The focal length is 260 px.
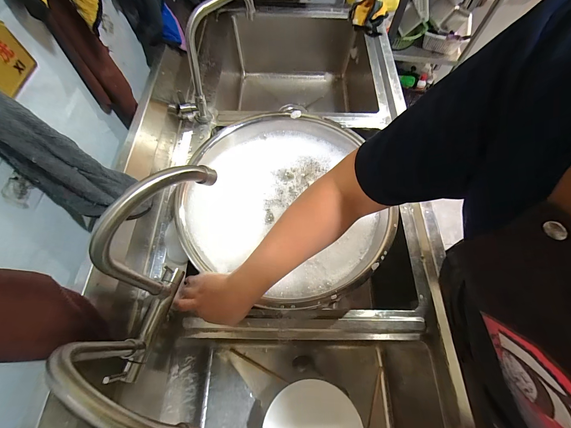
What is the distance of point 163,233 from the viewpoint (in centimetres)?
53.1

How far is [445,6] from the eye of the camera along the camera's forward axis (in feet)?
3.711

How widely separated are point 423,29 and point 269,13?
30.27 inches

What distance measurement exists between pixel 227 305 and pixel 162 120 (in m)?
0.508

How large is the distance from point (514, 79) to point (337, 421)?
0.610 meters

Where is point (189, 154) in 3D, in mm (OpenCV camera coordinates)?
(-240, -151, 640)

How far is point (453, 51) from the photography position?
1.215 m

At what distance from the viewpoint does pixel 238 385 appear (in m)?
0.605

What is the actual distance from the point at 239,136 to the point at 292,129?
0.132 meters

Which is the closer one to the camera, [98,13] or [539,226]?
[539,226]

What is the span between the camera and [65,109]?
41.0 centimetres

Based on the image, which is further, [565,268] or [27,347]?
[27,347]

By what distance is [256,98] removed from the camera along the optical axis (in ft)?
3.279

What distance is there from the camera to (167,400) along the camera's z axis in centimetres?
43.3

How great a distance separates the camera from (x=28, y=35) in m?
0.348

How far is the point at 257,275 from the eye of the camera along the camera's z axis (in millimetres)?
363

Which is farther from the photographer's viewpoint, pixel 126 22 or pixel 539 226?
pixel 126 22

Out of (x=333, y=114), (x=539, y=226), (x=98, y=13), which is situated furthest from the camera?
(x=333, y=114)

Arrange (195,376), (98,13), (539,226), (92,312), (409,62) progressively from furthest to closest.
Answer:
(409,62) → (195,376) → (98,13) → (92,312) → (539,226)

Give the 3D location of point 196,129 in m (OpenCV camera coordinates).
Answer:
(-0.230, -0.218, 0.658)

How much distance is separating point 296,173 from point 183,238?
0.932ft

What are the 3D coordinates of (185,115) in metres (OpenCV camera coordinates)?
(-0.251, -0.249, 0.641)

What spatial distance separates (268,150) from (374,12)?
24.06 inches
